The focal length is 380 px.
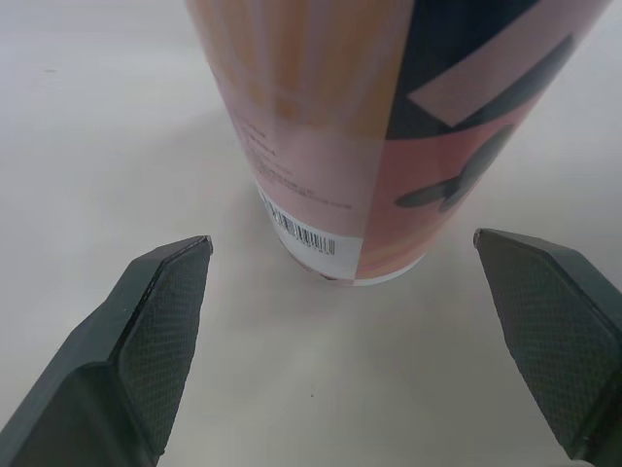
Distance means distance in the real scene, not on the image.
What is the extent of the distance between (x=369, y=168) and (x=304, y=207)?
2.3 cm

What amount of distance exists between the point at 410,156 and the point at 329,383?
85 millimetres

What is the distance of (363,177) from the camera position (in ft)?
0.238

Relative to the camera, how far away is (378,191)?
0.076 metres

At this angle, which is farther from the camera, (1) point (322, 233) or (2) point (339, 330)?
(2) point (339, 330)

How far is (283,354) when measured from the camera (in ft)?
0.418

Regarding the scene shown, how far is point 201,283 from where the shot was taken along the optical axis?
9.5cm

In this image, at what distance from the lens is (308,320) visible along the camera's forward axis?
133 millimetres

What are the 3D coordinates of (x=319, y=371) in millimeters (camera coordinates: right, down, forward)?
(2, 45, 126)

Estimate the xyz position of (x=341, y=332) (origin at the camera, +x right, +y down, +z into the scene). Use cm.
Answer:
(1.0, 3.4, 13.2)

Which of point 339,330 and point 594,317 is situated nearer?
point 594,317

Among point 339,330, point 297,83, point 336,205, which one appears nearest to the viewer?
point 297,83

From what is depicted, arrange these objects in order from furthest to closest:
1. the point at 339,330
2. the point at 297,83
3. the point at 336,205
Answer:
the point at 339,330 → the point at 336,205 → the point at 297,83

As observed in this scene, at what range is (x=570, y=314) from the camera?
6.6cm

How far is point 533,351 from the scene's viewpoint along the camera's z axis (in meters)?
0.077

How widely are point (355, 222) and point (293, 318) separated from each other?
0.188 ft

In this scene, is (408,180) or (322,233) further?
(322,233)

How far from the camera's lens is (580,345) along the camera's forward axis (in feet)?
0.207

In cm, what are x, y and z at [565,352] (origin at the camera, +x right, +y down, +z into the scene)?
(4.5, 2.1, 6.7)

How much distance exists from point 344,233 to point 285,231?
23mm

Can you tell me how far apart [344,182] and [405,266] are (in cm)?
5.9

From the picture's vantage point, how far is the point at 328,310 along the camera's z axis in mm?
135
